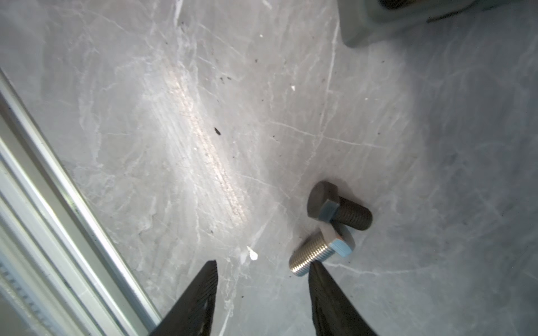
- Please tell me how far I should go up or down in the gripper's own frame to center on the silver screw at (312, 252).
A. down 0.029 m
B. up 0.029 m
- A
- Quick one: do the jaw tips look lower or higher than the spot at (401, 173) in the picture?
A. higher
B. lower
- B
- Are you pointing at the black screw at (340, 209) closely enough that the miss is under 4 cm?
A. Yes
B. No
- B
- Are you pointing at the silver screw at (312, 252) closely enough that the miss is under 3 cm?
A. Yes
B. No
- B
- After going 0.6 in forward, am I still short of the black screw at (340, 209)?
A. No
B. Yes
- B
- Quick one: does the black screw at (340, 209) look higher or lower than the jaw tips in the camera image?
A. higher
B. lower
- A
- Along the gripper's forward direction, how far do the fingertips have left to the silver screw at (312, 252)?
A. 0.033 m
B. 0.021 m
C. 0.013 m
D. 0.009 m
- A
